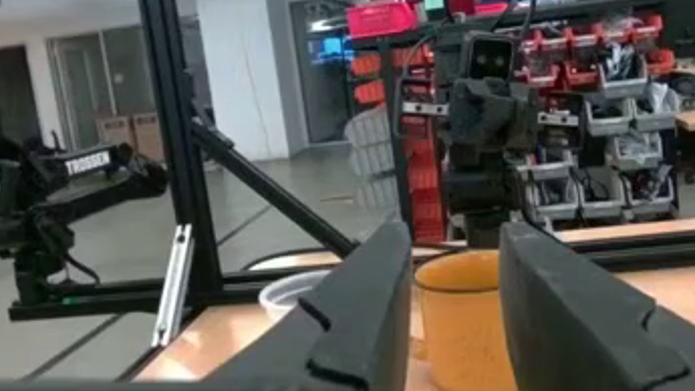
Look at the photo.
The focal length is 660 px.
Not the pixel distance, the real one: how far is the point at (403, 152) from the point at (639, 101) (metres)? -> 0.955m
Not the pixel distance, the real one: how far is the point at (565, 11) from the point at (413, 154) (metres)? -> 0.861m
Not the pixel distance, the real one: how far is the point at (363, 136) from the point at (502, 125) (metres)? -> 2.335m
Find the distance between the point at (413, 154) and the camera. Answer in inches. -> 108.0in
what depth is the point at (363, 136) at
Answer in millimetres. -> 2889mm
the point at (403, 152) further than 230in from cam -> no
